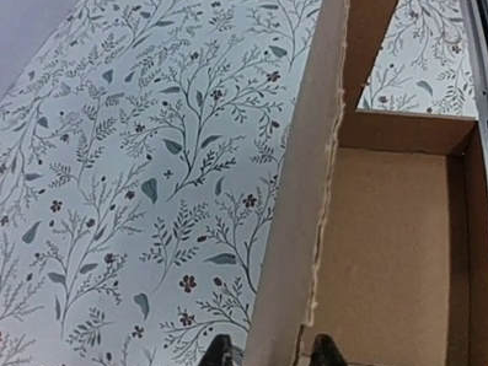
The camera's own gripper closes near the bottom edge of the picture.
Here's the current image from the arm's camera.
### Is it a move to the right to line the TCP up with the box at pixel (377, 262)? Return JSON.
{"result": true}

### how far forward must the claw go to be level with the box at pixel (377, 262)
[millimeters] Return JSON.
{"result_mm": 223}

